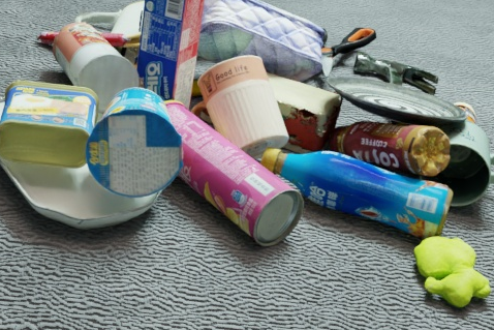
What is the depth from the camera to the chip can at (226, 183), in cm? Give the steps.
Edges: (166, 110), (303, 210)
Physical size across the line of sight ~ 18.7 cm
Size in the image = sqrt((303 - 166)**2 + (210 - 110)**2) = 170 px
Focal length ~ 950 px
Distance = focal length * physical size / size in the image = 950 * 18.7 / 170 = 104.5 cm
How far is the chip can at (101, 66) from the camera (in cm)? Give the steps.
Edges: (63, 26), (125, 88)
Physical size across the line of sight ~ 10.9 cm
Size in the image = sqrt((125 - 63)**2 + (88 - 26)**2) = 88 px
Distance = focal length * physical size / size in the image = 950 * 10.9 / 88 = 117.7 cm
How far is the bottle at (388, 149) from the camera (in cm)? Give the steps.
Edges: (328, 142), (450, 154)
Physical size across the line of sight ~ 14.6 cm
Size in the image = sqrt((450 - 328)**2 + (154 - 142)**2) = 123 px
Distance = focal length * physical size / size in the image = 950 * 14.6 / 123 = 112.8 cm
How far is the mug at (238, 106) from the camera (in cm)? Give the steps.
Edges: (226, 59), (260, 157)
Physical size across the line of sight ~ 12.5 cm
Size in the image = sqrt((260 - 226)**2 + (157 - 59)**2) = 104 px
Distance = focal length * physical size / size in the image = 950 * 12.5 / 104 = 114.2 cm
